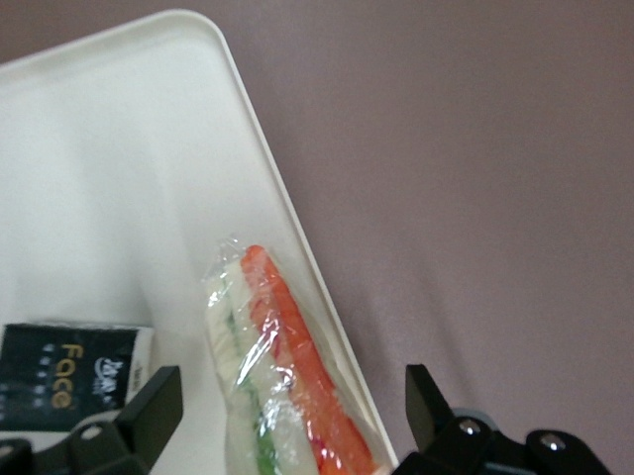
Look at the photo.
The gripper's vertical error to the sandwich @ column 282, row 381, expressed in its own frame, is 0.028 m down.
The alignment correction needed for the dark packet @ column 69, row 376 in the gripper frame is 0.123 m left and 0.025 m down.
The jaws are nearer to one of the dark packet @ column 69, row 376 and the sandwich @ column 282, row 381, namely the sandwich.
